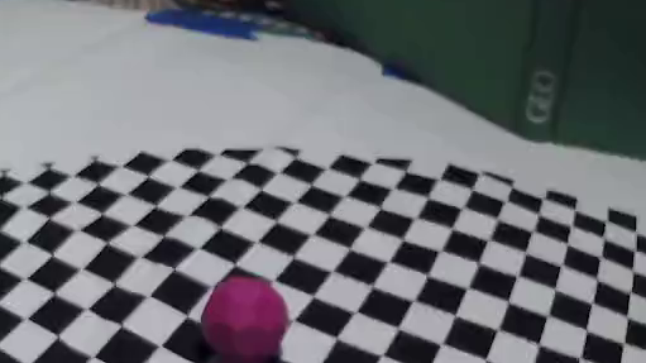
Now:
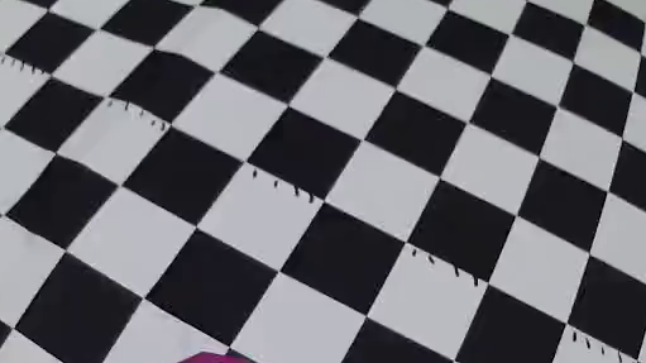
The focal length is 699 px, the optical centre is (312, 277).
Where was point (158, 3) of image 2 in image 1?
[209, 177]
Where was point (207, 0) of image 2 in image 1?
[234, 177]
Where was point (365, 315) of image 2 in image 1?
[313, 296]
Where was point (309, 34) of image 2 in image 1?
[286, 192]
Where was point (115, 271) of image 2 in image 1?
[198, 279]
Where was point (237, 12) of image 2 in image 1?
[250, 182]
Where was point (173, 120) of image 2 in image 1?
[222, 226]
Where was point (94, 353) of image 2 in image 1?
[188, 307]
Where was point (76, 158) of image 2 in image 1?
[175, 238]
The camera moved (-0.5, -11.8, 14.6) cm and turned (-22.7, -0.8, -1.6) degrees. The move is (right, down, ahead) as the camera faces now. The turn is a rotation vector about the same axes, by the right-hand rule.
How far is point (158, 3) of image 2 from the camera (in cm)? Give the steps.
Same point in image 1: (209, 177)
Lens distortion: too large to triangulate
Estimated depth ~ 17.7 cm
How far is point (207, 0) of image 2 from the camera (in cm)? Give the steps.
Same point in image 1: (234, 177)
Lens distortion: too large to triangulate
Estimated depth ~ 17.8 cm
